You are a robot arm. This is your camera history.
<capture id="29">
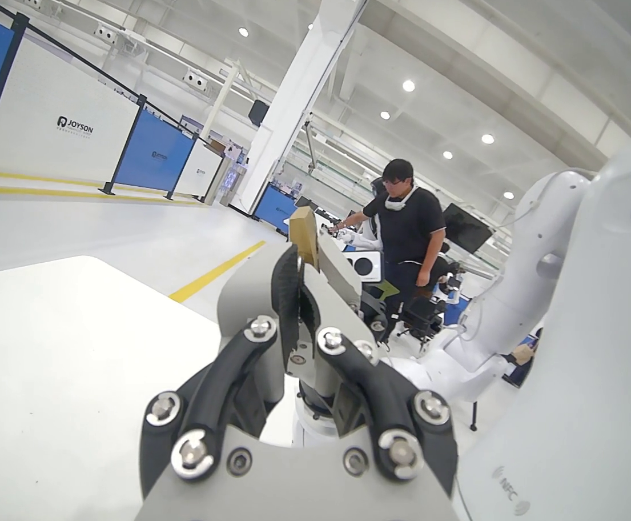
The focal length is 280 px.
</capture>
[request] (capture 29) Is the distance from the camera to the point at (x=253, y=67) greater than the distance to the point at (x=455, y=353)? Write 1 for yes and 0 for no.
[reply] 1
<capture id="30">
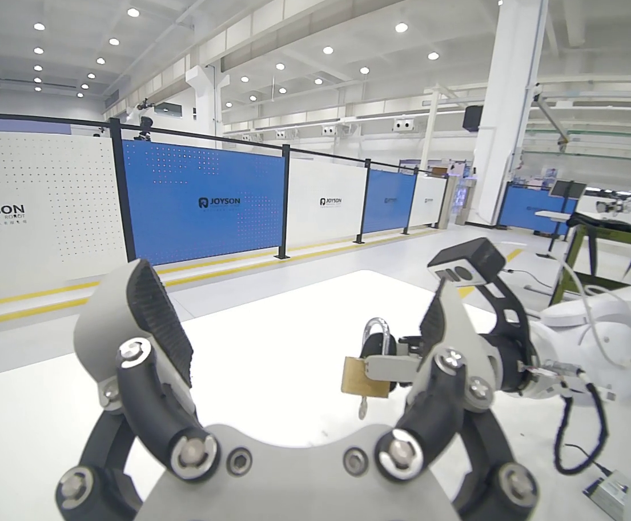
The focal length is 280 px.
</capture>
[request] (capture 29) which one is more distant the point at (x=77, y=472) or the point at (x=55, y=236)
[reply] The point at (x=55, y=236) is deeper.
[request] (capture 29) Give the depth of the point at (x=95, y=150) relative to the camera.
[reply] 8.6 feet or so.
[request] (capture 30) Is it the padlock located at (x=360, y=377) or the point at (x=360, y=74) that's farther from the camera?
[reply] The point at (x=360, y=74) is farther.
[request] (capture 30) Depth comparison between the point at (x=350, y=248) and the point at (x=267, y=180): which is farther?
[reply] It would be the point at (x=350, y=248).
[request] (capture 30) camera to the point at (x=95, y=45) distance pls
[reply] The depth is 18.9 feet.
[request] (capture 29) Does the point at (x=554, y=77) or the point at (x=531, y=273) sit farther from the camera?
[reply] Looks like the point at (x=554, y=77).
